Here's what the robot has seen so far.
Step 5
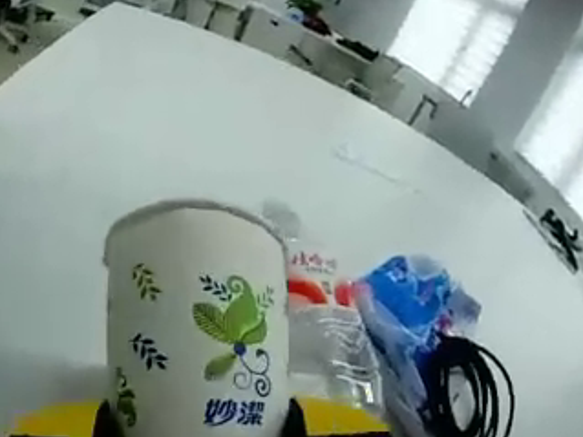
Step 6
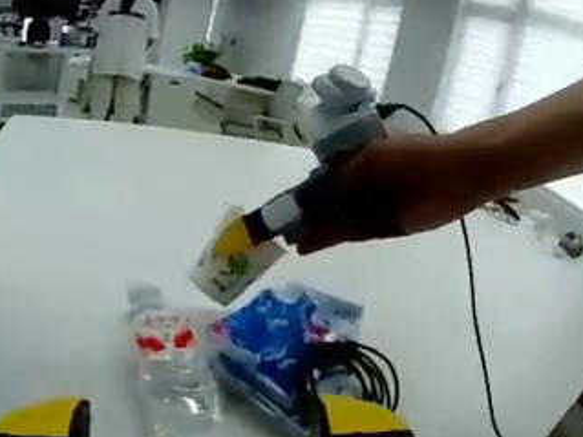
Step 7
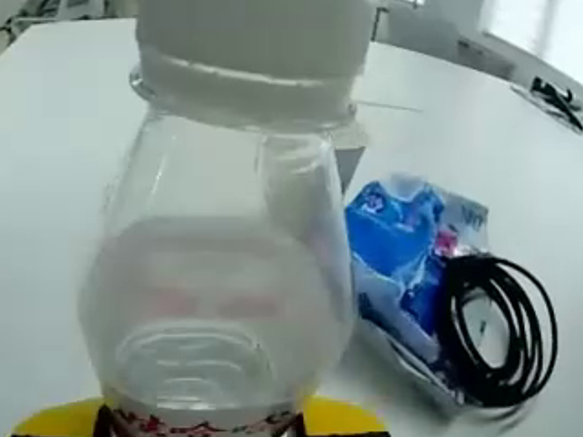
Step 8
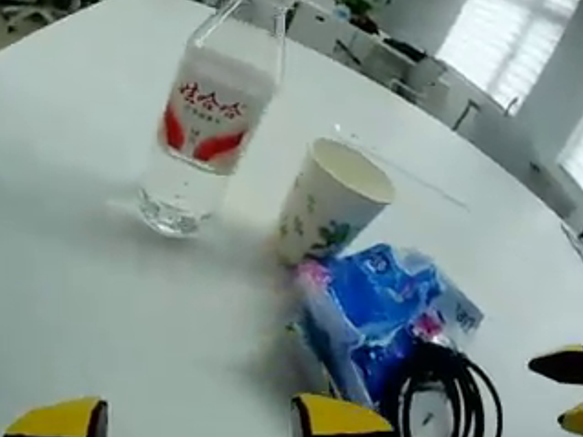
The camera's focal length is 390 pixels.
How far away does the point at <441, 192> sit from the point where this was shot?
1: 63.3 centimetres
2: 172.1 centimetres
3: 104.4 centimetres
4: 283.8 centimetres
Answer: 1
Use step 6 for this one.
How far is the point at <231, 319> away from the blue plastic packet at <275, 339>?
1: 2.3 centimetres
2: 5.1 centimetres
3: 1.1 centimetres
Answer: 2
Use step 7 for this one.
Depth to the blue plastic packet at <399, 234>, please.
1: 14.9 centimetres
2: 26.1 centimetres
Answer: 2
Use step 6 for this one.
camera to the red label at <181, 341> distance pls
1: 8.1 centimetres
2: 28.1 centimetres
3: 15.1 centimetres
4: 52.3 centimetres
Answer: 2
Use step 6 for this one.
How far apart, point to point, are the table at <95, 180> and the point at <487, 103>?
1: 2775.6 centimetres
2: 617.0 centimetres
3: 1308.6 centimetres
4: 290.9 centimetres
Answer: 4
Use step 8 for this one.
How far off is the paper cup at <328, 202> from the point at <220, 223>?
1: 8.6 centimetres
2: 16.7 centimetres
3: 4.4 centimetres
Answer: 1
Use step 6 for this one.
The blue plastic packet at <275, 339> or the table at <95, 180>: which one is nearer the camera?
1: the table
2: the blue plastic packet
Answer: 2
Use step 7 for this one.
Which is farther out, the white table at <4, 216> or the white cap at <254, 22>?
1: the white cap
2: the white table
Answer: 2
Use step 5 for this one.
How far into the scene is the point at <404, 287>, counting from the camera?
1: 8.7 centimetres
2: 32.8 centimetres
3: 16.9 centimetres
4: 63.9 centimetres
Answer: 2
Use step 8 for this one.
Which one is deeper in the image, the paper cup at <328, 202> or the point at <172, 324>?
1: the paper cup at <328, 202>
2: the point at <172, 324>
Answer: 1
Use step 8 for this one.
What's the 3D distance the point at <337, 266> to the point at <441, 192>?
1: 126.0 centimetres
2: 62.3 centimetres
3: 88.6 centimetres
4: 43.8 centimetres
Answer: 4
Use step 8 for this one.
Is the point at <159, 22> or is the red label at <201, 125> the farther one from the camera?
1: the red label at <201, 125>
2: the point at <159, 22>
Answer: 2
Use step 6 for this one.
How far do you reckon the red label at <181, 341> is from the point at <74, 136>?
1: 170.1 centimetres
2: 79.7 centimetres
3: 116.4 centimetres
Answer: 2
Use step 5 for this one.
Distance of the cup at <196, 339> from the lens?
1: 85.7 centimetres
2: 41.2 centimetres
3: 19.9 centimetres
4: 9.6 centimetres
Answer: 4
